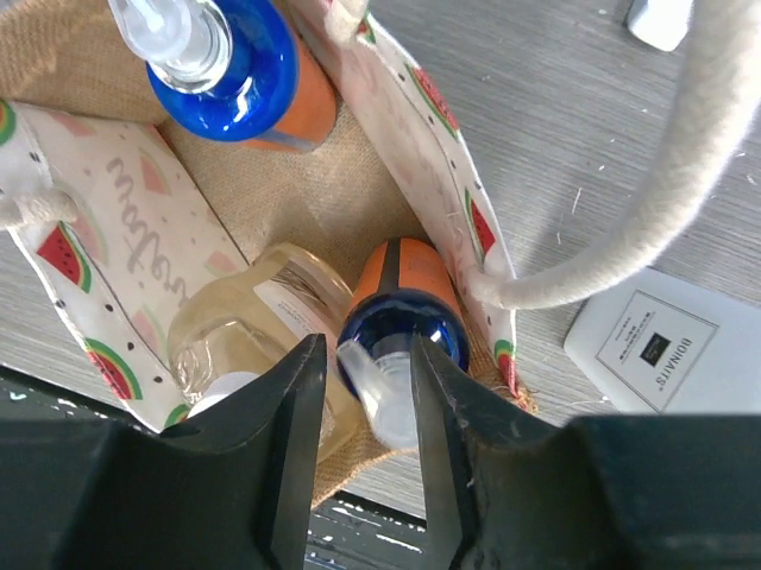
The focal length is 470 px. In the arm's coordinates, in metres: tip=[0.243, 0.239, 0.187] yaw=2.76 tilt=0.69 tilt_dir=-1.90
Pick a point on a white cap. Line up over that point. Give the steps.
White cap: at (382, 382)
Going straight down, the gripper lands at: (371, 321)
Gap right in the image ≈ 0.004 m
Gap up in the image ≈ -0.016 m
Image right, in the arm's axes = (cos(yaw), sin(yaw)) = (cos(2.76), sin(2.76)) = (-0.928, 0.372)
Image up, in the arm's axes = (-sin(yaw), cos(yaw)) = (-0.372, -0.928)
Move = gap right * image right + gap up * image up = 0.004 * (-0.928, 0.372) + (-0.016) * (-0.372, -0.928) = (0.002, 0.016) m
Target = tip + move = (0.243, 0.239) + (0.002, 0.016) = (0.245, 0.255) m
Length of the move = sqrt(0.002^2 + 0.016^2) = 0.016 m
Lined up already (within 0.02 m)? 0.016 < 0.02, so yes
